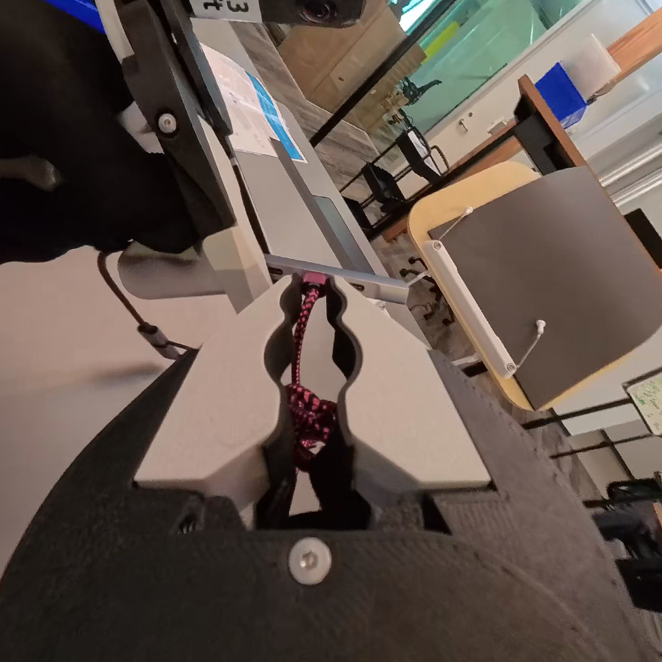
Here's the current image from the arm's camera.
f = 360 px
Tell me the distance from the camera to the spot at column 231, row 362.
8.9 cm

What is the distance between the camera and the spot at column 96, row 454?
6.6 cm

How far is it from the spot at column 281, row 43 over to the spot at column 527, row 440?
408.1 cm

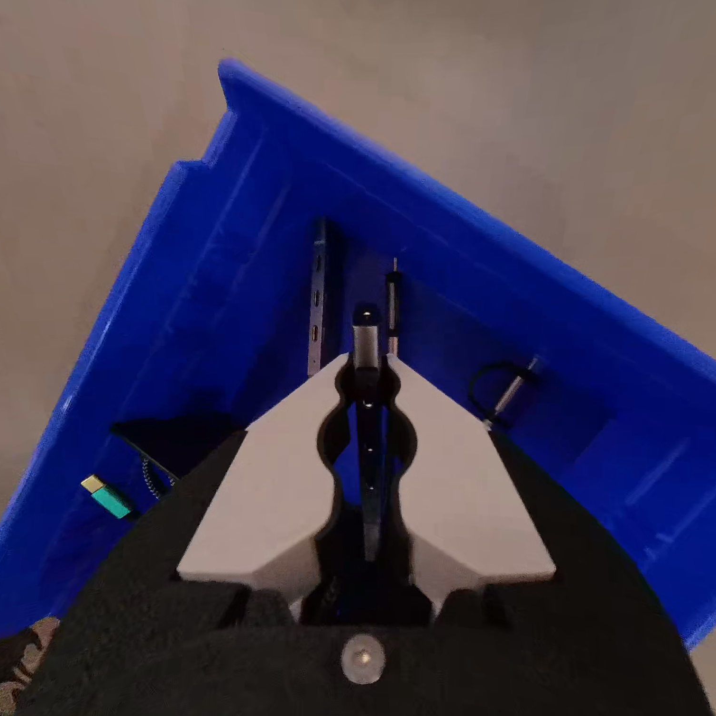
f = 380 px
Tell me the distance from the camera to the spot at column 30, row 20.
27.0 cm

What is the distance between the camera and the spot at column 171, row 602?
5.6 cm

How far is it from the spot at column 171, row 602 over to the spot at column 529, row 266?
11.5 cm

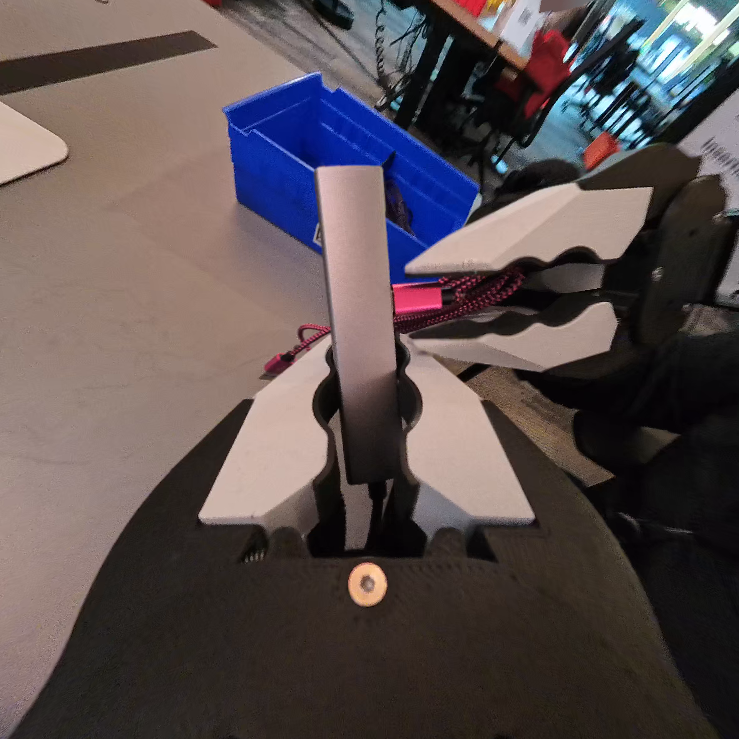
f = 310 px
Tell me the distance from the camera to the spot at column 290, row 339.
34.3 cm

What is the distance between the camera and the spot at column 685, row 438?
30.8 cm

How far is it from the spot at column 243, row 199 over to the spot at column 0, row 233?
22.7 cm

